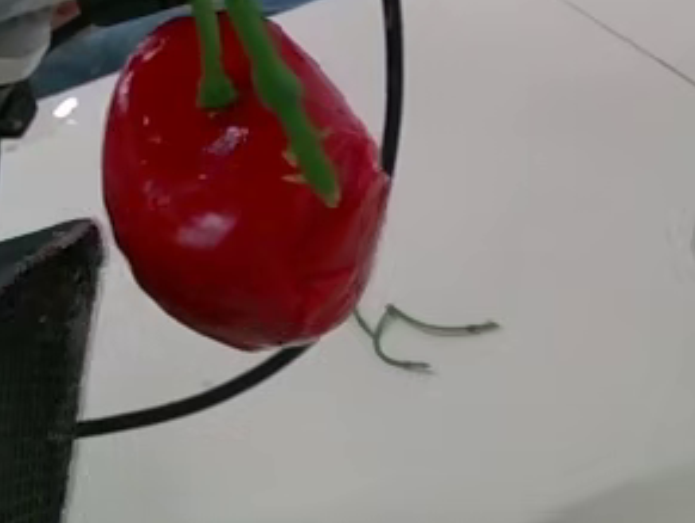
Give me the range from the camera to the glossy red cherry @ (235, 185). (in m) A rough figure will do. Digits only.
0.09
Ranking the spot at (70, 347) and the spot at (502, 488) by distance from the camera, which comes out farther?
spot at (502, 488)
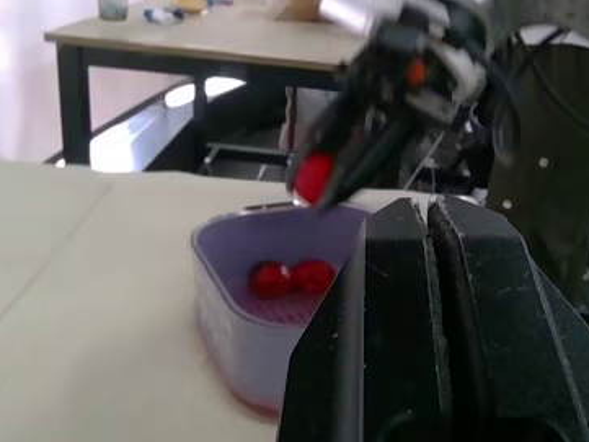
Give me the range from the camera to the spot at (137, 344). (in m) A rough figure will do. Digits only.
0.45
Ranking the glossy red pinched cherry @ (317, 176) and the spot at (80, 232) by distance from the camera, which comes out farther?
spot at (80, 232)
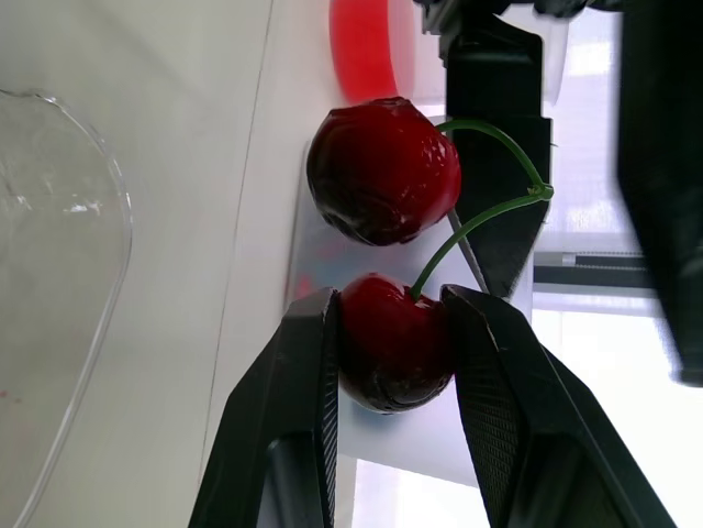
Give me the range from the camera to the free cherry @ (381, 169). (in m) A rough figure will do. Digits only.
0.09
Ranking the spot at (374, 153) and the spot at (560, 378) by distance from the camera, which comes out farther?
spot at (374, 153)
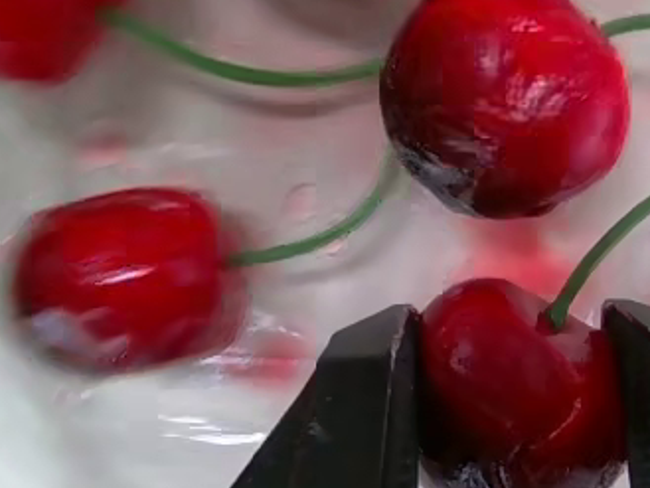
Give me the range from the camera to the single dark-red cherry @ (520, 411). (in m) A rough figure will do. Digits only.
0.08
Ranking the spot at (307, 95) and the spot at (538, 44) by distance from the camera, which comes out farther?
spot at (307, 95)
